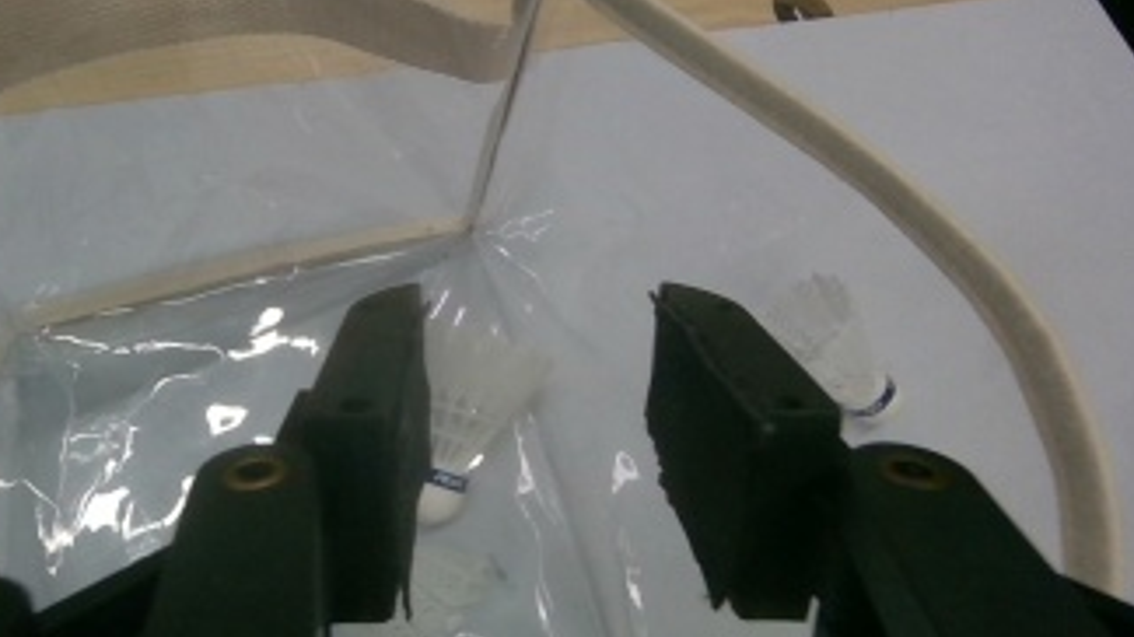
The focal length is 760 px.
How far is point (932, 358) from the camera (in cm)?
41.0
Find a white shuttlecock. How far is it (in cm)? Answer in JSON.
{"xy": [813, 320], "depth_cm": 38.2}
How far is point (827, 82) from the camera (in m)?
0.463
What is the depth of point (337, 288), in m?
0.340
